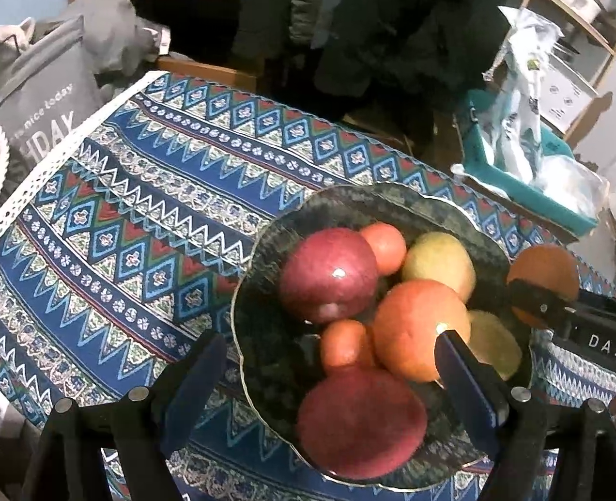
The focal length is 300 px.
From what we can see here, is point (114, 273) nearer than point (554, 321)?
No

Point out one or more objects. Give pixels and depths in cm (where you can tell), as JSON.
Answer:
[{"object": "pale yellow fruit", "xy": [495, 343], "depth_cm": 17.5}, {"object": "grey printed fabric bag", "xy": [35, 103]}, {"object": "glossy red apple", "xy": [328, 274], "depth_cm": 19.1}, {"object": "yellow-green pear-like fruit", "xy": [439, 262], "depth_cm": 20.8}, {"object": "blue tablecloth", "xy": [137, 214], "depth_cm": 24.9}]

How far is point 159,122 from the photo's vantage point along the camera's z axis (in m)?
0.300

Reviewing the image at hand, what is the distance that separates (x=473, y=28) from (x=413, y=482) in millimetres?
602

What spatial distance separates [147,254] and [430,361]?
23.6 cm

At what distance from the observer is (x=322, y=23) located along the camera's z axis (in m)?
0.378

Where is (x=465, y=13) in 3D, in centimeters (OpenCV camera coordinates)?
(25.7, -40.6, 32.9)

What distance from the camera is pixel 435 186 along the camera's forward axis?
12.05 inches

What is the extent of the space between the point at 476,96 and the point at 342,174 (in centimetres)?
42.3

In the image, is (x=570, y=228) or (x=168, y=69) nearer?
(x=570, y=228)

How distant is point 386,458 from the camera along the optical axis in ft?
0.417

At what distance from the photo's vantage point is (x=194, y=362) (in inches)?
3.40

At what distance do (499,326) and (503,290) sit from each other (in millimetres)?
57

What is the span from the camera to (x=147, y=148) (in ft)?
0.924

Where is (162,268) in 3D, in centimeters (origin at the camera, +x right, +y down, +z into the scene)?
(-12.5, 1.5, 23.4)

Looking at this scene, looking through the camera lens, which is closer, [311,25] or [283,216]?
[283,216]

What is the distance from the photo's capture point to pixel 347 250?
196 millimetres

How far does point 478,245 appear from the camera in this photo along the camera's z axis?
0.242 meters
